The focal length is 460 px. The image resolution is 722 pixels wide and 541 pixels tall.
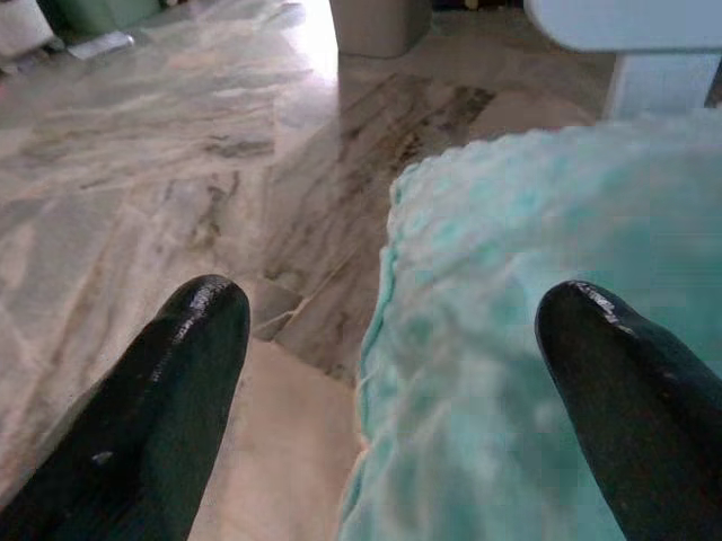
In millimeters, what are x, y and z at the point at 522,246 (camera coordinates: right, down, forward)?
(56, -10, 164)

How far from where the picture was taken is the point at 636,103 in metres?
0.250

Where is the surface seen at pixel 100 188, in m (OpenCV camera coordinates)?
(-0.593, -0.190, 1.025)

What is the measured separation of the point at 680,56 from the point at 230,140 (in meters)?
1.035

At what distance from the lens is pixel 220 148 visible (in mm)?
1098

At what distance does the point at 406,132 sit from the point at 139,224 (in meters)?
0.616

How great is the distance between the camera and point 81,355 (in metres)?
0.724

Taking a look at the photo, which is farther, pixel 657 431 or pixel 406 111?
pixel 406 111

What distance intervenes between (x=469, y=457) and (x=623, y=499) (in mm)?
41

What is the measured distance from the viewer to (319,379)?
647mm

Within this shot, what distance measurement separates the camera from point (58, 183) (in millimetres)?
1059

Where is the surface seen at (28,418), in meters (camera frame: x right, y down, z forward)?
(-0.483, 0.208, 0.657)

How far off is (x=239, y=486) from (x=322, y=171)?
0.650m

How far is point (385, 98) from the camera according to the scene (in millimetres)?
1191

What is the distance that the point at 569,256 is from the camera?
0.489 feet

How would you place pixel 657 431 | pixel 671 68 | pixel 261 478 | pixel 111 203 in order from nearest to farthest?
1. pixel 657 431
2. pixel 671 68
3. pixel 261 478
4. pixel 111 203

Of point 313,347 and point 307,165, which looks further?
point 307,165

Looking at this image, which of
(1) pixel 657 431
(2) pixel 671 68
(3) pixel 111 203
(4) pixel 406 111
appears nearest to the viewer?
(1) pixel 657 431

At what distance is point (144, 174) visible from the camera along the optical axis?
3.454ft

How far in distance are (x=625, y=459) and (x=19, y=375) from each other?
86.9cm

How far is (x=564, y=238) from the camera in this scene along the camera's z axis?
0.518ft

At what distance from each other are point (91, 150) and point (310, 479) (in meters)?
1.026

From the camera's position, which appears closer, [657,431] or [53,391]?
[657,431]
